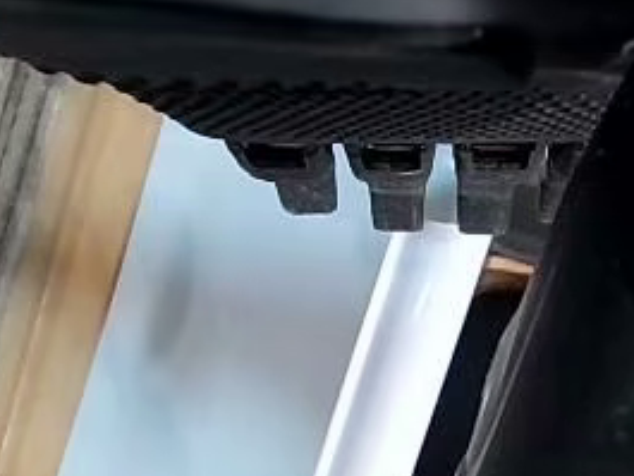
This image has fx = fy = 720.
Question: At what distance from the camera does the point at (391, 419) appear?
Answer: 24.0 cm.

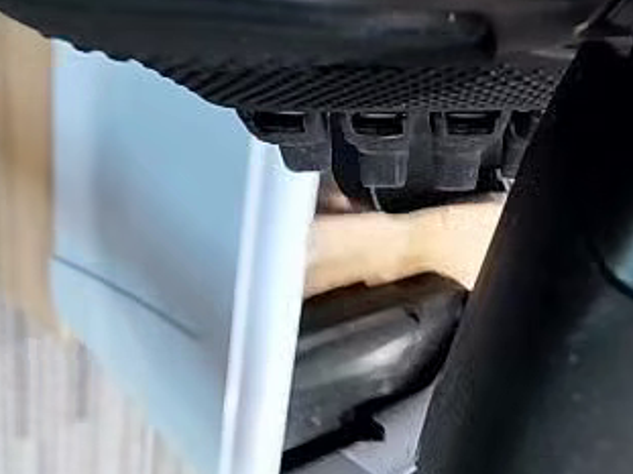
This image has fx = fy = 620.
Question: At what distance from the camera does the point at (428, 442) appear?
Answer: 7.4 cm.

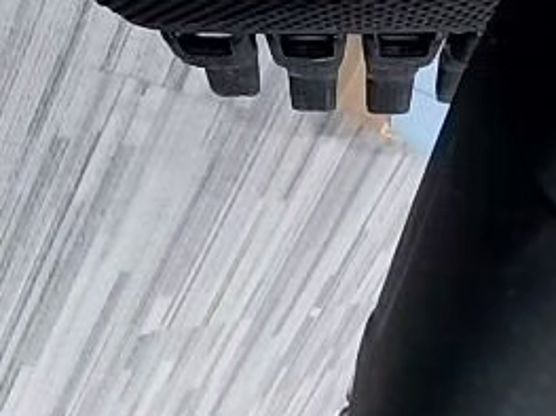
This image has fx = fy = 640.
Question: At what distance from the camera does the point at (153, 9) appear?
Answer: 9.4 cm.

